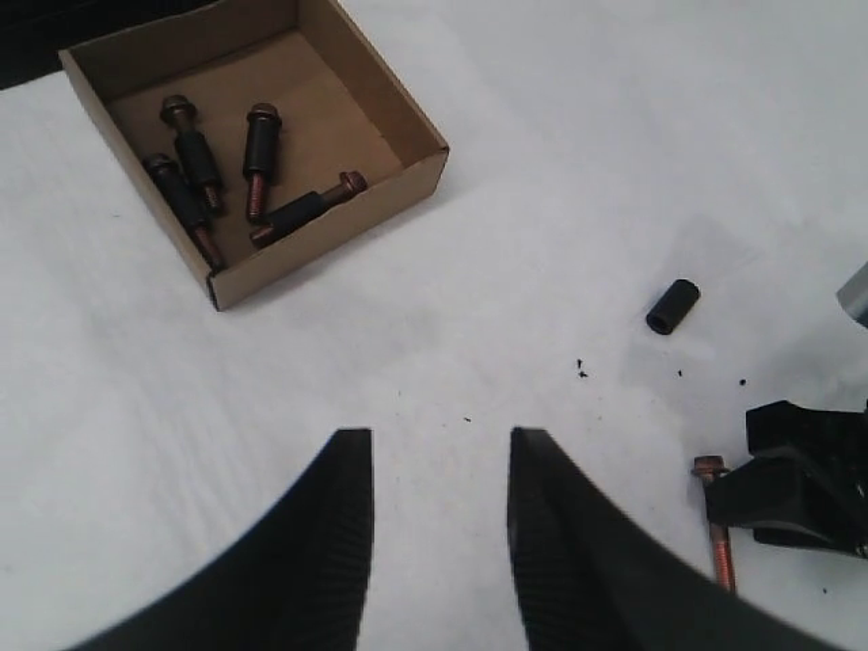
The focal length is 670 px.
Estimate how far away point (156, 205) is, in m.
0.331
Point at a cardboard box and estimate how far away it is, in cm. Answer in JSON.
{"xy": [296, 54], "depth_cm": 42.3}
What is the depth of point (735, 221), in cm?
44.8
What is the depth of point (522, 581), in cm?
10.6
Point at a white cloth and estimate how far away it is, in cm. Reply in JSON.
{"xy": [643, 143], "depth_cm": 45.7}
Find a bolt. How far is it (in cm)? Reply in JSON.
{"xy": [263, 118], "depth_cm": 38.8}
